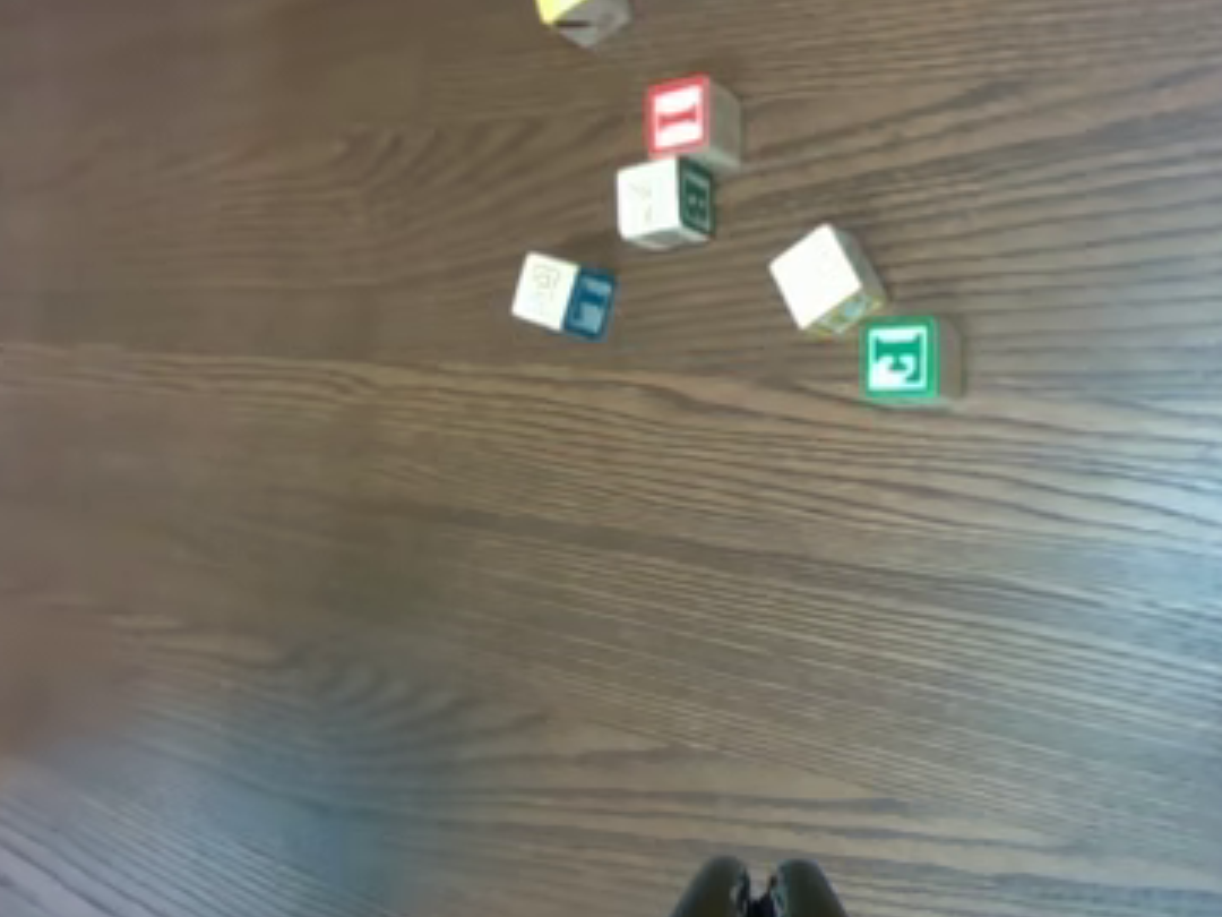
Hey, can you tell me if the green-faced cube @ 670,191 is narrower than 1.9 centimetres? Answer in JSON. Answer: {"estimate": false}
What displacement of the green-faced cube @ 670,191, in camera-frame left/right, up/down and forward/back, would make it coincide with the red-bordered white cube @ 690,110? Report lengths in centimetres. Round it. Use signs: + is right and up and forward. Answer in JSON. Answer: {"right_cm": 1, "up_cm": 3, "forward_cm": 0}
